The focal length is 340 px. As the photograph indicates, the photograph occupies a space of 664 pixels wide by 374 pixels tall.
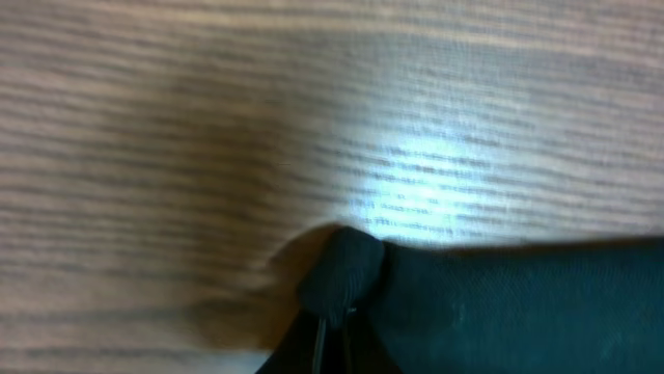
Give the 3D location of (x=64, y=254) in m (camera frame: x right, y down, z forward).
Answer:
(-0.081, 0.020, 0.100)

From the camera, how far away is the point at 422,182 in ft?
0.343

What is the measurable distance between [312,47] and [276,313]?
8.2 cm

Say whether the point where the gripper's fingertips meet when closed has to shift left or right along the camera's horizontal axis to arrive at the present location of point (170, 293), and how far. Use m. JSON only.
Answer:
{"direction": "left", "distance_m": 0.048}

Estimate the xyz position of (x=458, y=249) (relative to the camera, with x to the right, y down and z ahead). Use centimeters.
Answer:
(3.9, 1.9, 10.5)

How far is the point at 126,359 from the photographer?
0.332 ft

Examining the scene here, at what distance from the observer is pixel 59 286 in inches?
3.94

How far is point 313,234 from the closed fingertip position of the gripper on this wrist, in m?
0.022

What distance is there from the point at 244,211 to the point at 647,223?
5.07 inches

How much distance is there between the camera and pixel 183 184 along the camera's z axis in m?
0.101

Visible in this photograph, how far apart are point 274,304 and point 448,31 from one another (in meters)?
0.100

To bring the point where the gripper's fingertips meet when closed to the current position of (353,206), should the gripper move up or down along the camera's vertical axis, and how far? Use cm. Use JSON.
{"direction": "up", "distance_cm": 2.8}

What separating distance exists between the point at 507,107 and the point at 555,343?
0.248ft

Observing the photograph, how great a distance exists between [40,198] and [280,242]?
73 mm

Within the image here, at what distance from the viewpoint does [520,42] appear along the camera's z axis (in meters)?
0.105

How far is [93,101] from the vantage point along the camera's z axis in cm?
10.0

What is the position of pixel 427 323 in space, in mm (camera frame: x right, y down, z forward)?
(29, 42, 103)

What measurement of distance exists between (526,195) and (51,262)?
0.483ft

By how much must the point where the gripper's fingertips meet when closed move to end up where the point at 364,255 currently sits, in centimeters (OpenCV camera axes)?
(1.0, -1.4, 0.4)

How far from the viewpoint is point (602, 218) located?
0.107 metres

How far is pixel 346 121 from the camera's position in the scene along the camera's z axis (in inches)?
4.07

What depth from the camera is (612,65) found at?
0.350 feet
